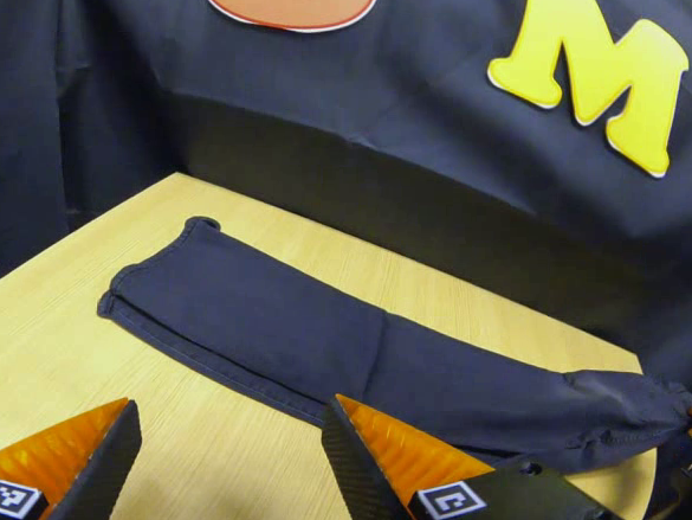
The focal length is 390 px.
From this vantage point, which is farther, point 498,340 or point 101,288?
point 498,340

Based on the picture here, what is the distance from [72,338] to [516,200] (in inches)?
24.63

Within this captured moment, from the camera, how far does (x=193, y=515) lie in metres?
0.215

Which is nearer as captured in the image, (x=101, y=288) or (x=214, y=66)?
(x=101, y=288)

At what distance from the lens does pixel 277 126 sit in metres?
0.557

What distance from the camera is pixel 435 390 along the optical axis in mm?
422

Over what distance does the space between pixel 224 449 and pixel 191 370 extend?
3.93 inches

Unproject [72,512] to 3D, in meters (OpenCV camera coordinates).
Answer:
(-0.061, 0.074, 0.056)

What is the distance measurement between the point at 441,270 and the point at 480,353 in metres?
0.211

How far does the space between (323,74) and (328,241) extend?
308mm

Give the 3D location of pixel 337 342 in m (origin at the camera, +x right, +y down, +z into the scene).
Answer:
(-0.007, 0.109, 0.435)

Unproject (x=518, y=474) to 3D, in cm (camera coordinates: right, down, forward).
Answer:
(5.4, 6.5, 8.2)

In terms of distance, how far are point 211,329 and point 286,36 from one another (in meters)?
0.488

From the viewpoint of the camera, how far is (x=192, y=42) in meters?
0.493

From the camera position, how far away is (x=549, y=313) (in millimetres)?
671

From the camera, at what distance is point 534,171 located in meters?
0.517

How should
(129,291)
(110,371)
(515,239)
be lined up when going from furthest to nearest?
(515,239) → (129,291) → (110,371)

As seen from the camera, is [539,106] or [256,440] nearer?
[256,440]

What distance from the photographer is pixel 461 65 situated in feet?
1.526

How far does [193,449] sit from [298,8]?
0.649m

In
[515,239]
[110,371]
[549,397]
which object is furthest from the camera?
[515,239]

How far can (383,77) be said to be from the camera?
49.6 centimetres

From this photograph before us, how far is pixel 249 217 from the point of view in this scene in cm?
62.2
